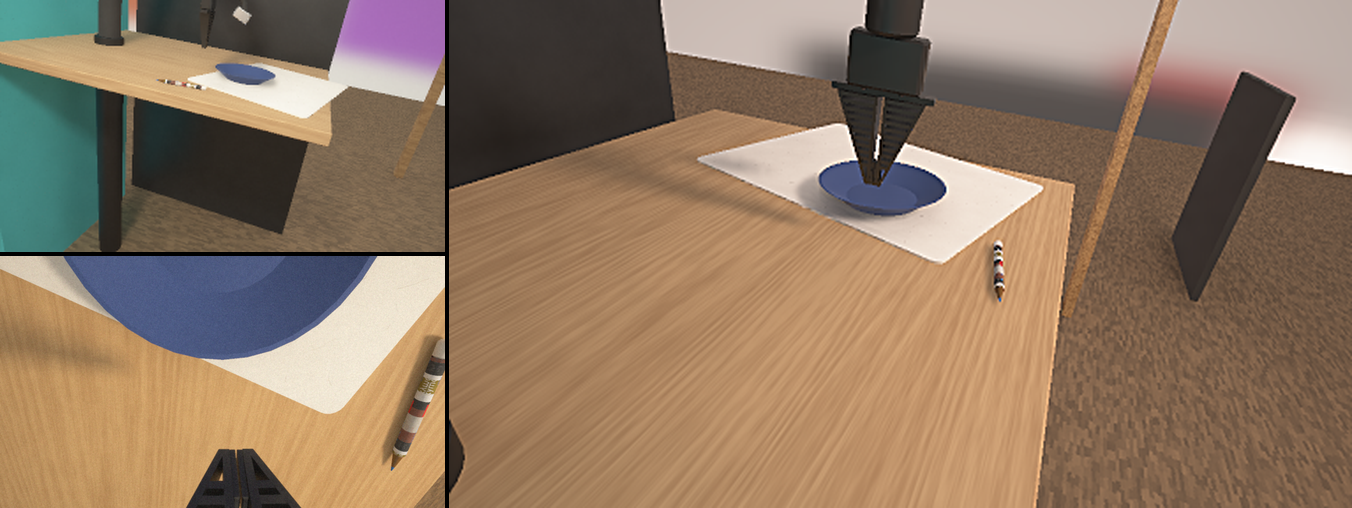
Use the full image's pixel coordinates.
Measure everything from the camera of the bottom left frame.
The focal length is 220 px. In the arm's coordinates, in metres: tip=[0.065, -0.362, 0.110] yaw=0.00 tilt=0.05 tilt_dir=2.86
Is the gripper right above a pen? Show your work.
Pen: at (420, 403)
Where the gripper would land: (232, 389)
Error right in the image ≈ 0.132 m
Error up in the image ≈ -0.003 m
Image right, in the arm's axes = (cos(yaw), sin(yaw)) = (cos(0.00), sin(0.00)) = (1.000, 0.000)
Image up, in the arm's axes = (-sin(yaw), cos(yaw)) = (0.000, 1.000)
Move = error right * image right + error up * image up = 0.132 * (1.000, 0.000) + (-0.003) * (0.000, 1.000) = (0.132, -0.003) m
Target = tip + move = (0.065, -0.362) + (0.132, -0.003) = (0.197, -0.365) m
Length of the move = sqrt(0.132^2 + (-0.003)^2) = 0.132 m
Lined up (within 0.02 m)? 0.132 >= 0.02, so no
